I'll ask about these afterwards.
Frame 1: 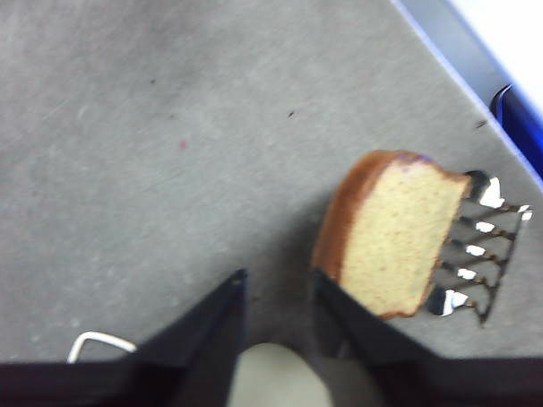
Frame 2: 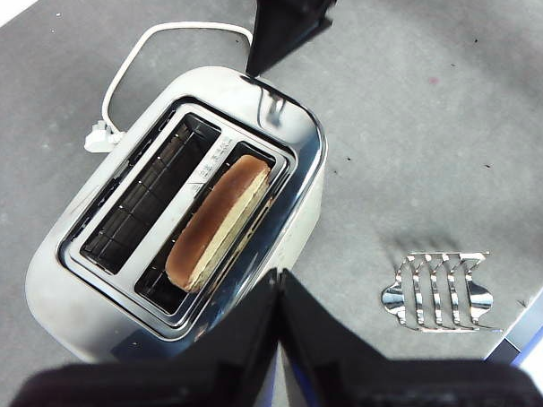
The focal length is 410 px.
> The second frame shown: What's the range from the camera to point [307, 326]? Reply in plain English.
Point [307, 326] appears at a camera distance of 91 mm.
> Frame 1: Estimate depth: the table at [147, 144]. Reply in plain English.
Along the camera's viewing axis, the table at [147, 144] is 476 mm out.
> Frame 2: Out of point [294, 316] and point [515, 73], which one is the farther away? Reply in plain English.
Between point [294, 316] and point [515, 73], the object deeper in the scene is point [515, 73].
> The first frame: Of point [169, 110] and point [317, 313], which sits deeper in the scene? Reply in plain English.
From the camera's viewpoint, the farther of point [169, 110] and point [317, 313] is point [169, 110].
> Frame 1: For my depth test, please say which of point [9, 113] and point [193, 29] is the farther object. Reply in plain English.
Between point [9, 113] and point [193, 29], the object deeper in the scene is point [9, 113].
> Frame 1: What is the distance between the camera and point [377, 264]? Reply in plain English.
The camera is separated from point [377, 264] by 246 mm.
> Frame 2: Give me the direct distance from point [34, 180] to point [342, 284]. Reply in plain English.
Point [34, 180] and point [342, 284] sit about 411 mm from each other.
